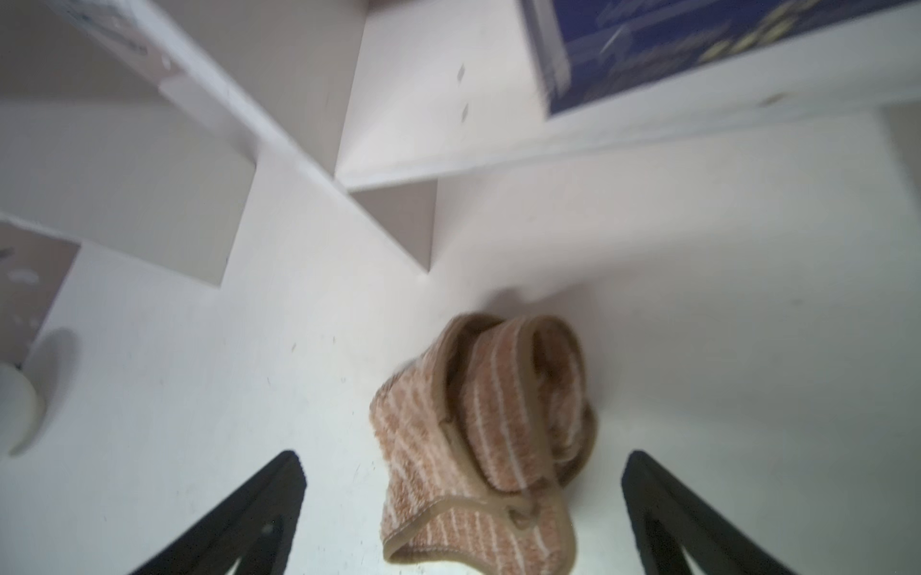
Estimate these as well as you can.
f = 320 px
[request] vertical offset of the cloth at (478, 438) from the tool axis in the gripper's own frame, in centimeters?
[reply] You'd move 5.4 centimeters down.
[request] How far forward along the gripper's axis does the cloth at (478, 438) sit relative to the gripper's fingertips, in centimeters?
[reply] The cloth at (478, 438): 5.5 centimeters.
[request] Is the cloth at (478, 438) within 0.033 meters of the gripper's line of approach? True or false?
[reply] False
